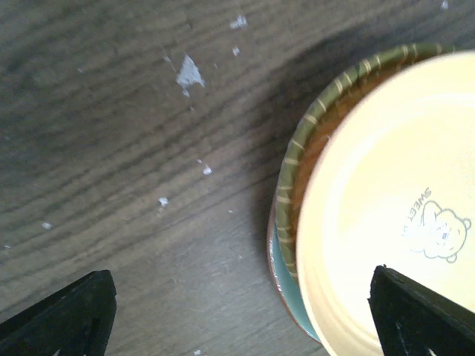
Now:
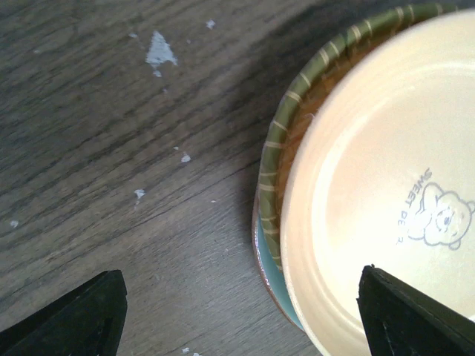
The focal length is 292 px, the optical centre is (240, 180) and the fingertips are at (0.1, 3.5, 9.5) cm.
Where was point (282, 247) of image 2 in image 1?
[298, 254]
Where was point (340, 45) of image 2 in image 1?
[352, 76]
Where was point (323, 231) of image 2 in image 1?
[333, 241]
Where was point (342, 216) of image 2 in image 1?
[351, 226]
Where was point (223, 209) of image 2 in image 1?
[239, 219]
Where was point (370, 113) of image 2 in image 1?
[379, 136]
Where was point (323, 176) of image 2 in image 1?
[335, 191]
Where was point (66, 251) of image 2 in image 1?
[92, 253]
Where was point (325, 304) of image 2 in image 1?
[333, 310]
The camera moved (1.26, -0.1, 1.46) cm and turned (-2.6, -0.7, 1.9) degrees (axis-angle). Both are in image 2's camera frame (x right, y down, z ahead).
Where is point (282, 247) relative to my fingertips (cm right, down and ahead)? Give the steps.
Match in image 1: (298, 254)
Lens distortion: small
Corrected for the turn = (298, 254) rotated by (2.6, 0.7, -1.9) degrees = (303, 238)
Disparity in x = 303 - 282 = 21 px
Pixels from centre = 303 - 240 = 63 px
Depth = (focal length * move right - pixels from centre * move ahead) / disparity = (292 * 1.26 - 63 * 1.46) / 21 = (367.92 - 91.98) / 21 = 275.94 / 21 = 13.1 cm
Right of the camera = (x - centre x) * depth / focal length = (282 - 240) * 13.1 / 292 = 1.9 cm
Down from the camera = (y - centre y) * depth / focal length = (247 - 180) * 13.1 / 292 = 3.0 cm
Offset = (right, down, depth) - fingertips = (1.9, 3.0, 13.1) - (0.1, 3.5, 9.5) = (1.8, -0.5, 3.6) cm
Between the fingers? no
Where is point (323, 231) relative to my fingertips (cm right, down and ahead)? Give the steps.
Match in image 1: (333, 241)
Lens distortion: small
Corrected for the turn = (333, 241) rotated by (2.6, 0.7, -1.9) degrees = (338, 224)
Disparity in x = 338 - 323 = 15 px
Pixels from centre = 338 - 240 = 98 px
Depth = (focal length * move right - pixels from centre * move ahead) / disparity = (292 * 1.26 - 98 * 1.46) / 15 = (367.92 - 143.08) / 15 = 224.84 / 15 = 15.0 cm
Right of the camera = (x - centre x) * depth / focal length = (323 - 240) * 15.0 / 292 = 4.3 cm
Down from the camera = (y - centre y) * depth / focal length = (231 - 180) * 15.0 / 292 = 2.6 cm
Offset = (right, down, depth) - fingertips = (4.3, 2.6, 15.0) - (0.1, 3.5, 9.5) = (4.2, -0.9, 5.5) cm
Between the fingers? no
